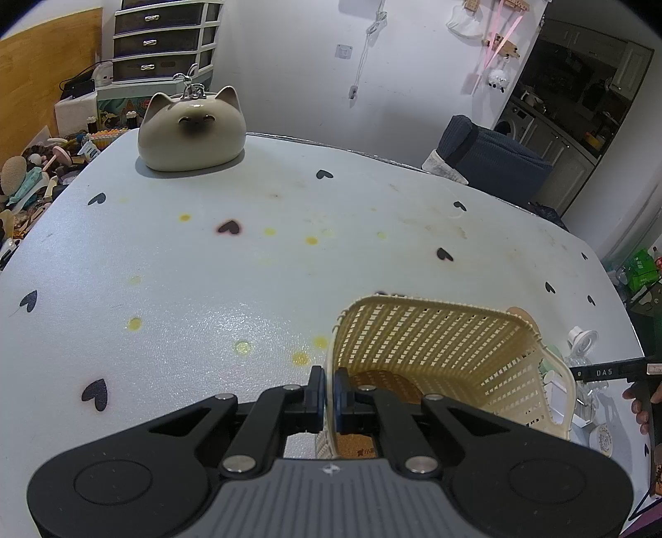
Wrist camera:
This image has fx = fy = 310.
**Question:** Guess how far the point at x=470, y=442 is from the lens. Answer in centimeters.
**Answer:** approximately 6.4 centimeters

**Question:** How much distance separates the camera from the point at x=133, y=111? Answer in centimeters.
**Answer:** approximately 69.7 centimeters

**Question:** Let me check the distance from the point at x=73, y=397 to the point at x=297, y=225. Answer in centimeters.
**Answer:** approximately 32.1 centimeters

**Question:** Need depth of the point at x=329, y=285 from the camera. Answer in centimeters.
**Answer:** approximately 33.2 centimeters

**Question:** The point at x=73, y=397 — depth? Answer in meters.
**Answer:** approximately 0.191 meters

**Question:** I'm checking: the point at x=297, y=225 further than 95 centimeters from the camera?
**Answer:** no

